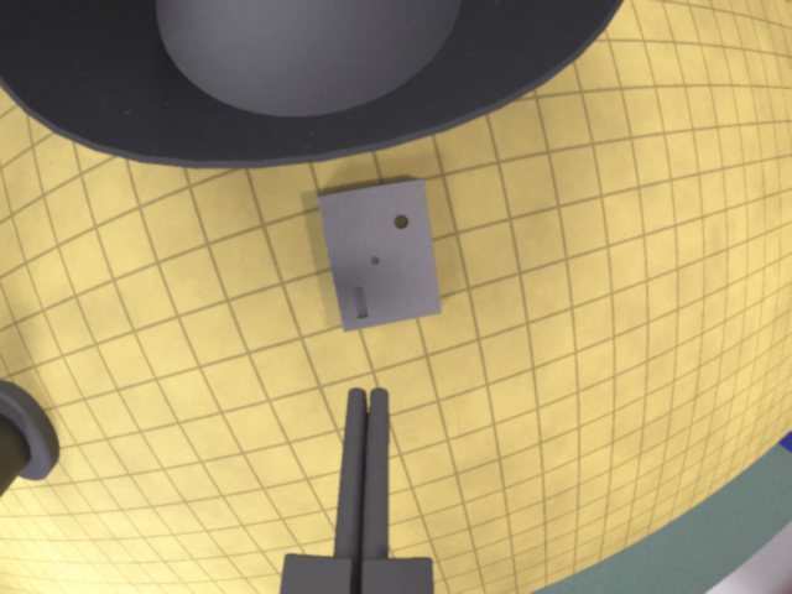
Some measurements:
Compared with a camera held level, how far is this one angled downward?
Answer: 72°
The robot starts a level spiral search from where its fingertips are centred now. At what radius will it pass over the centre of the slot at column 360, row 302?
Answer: 0.01 m
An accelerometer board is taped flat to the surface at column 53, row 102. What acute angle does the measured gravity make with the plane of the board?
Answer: 6°
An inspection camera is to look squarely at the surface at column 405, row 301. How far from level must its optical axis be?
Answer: 90°
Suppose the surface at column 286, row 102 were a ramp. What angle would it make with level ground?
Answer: 0°
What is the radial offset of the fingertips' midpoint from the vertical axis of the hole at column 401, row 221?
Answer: 0.06 m
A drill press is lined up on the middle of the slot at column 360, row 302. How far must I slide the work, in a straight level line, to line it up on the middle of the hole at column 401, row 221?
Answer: 0.05 m
